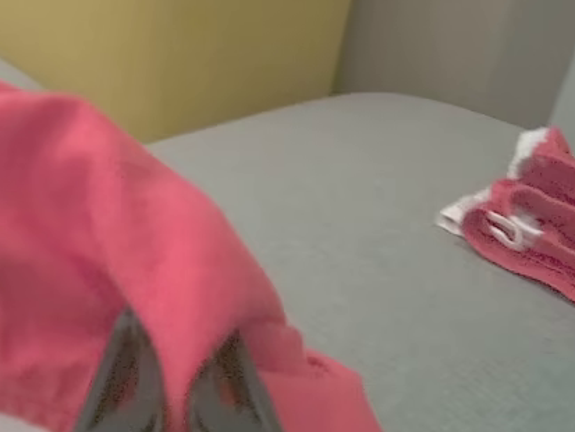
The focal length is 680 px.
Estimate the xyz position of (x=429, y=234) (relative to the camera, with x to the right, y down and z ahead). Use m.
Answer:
(0.089, 0.013, 0.456)

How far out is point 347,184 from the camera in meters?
0.503

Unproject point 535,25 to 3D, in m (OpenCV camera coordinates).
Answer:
(0.267, -0.207, 0.814)

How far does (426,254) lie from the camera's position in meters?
0.432

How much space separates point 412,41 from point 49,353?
0.773m

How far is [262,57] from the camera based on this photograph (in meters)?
0.734

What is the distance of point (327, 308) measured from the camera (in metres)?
0.361

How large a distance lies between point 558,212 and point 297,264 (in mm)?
161

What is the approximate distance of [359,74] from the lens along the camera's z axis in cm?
88.2

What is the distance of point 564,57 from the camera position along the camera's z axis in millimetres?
919

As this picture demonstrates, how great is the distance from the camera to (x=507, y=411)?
1.068 ft

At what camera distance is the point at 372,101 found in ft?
2.444

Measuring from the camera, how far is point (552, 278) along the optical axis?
0.421 m

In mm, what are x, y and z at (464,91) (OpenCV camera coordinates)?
(193, -138, 815)
